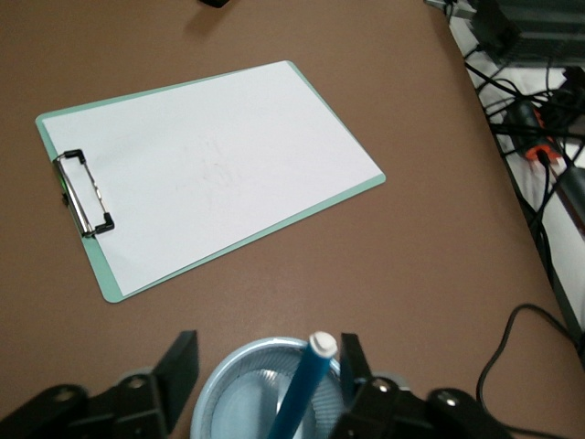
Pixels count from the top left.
What do the fingertips have to move, sideways, up/down and forward/back, to reach the blue marker at <322, 347>, in centimetres? Answer in a sentence.

The blue marker at <322, 347> is 2.3 cm right, 0.5 cm up and 0.8 cm back.

